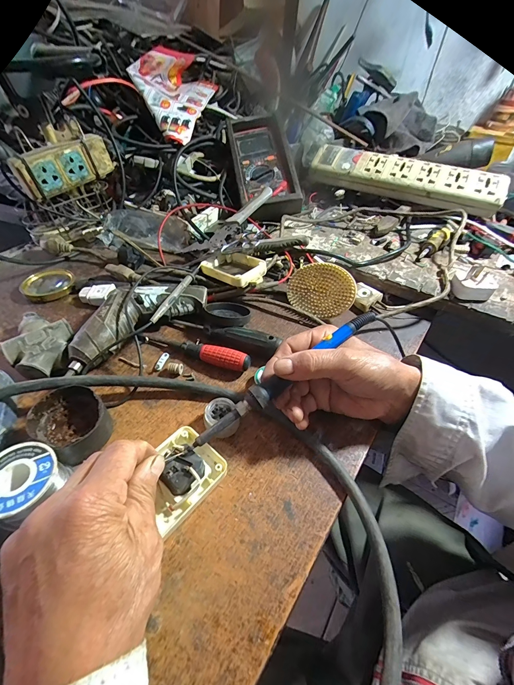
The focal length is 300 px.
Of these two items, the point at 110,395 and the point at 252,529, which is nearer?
the point at 252,529

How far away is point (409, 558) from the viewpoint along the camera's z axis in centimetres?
44.2

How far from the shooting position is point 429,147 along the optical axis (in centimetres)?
74.1

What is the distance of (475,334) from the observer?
16.04 inches

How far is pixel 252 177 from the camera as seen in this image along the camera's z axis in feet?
1.810

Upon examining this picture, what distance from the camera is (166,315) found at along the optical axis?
0.377 metres

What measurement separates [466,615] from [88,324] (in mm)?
564

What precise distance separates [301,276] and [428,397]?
8.98 inches

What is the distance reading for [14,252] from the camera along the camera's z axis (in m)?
0.520

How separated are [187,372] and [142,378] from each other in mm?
52

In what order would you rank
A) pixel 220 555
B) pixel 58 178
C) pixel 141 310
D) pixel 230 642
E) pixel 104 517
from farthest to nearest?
pixel 58 178, pixel 141 310, pixel 220 555, pixel 230 642, pixel 104 517

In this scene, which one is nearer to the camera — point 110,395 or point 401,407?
point 401,407

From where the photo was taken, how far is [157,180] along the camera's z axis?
541mm

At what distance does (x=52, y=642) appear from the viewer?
136 millimetres

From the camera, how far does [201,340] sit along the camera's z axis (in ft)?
1.221

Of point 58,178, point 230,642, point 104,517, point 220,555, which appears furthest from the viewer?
point 58,178

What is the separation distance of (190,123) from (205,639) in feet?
2.278

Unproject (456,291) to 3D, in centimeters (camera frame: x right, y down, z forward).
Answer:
(27.3, -6.9, 40.7)

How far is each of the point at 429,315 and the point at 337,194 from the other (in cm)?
30.8

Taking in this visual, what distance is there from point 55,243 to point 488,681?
73.2cm

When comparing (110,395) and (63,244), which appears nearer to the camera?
(110,395)

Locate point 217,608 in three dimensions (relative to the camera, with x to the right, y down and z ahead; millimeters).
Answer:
(-28, 185, 207)

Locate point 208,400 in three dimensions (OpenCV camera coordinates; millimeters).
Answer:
(-52, 62, 318)
